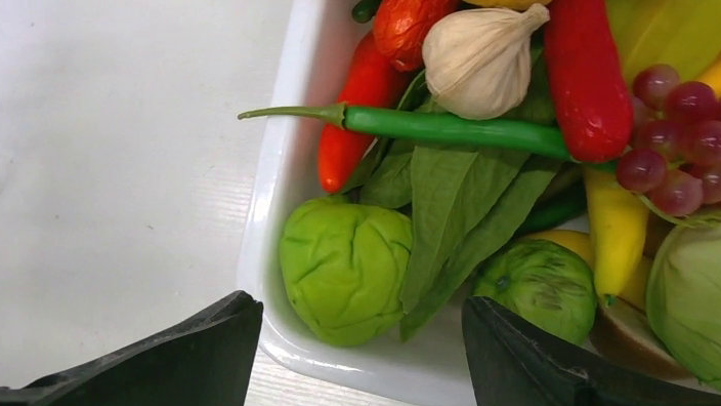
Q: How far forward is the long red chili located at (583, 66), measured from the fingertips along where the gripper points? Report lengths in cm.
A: 9.7cm.
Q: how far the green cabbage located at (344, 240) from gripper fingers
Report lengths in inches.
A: 1.6in.
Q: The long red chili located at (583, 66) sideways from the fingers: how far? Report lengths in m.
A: Right: 0.095m.
